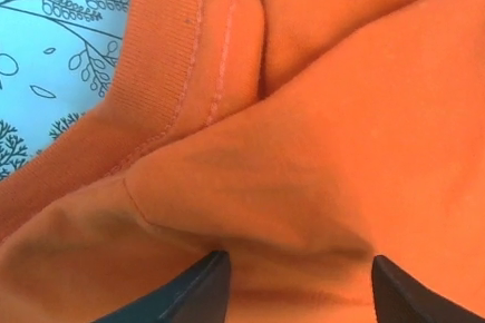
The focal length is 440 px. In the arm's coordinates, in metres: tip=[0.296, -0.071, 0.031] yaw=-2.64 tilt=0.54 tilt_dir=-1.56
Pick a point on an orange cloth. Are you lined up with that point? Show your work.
Orange cloth: pixel (445, 106)
Going straight down, the gripper lands at: (297, 264)
Offset right in the picture ≈ 0.049 m
Offset up in the picture ≈ 0.052 m
Picture right, in the arm's axes = (cos(yaw), sin(yaw)) = (cos(-2.64), sin(-2.64)) = (-0.877, -0.481)
Picture up, in the arm's axes = (-sin(yaw), cos(yaw)) = (0.481, -0.877)
Move = offset right * picture right + offset up * picture up = 0.049 * (-0.877, -0.481) + 0.052 * (0.481, -0.877) = (-0.018, -0.069) m
Target = tip + move = (0.296, -0.071) + (-0.018, -0.069) = (0.278, -0.140) m
Length of the move = sqrt((-0.018)^2 + (-0.069)^2) = 0.071 m
Lined up (within 0.02 m)? 0.071 >= 0.02, so no
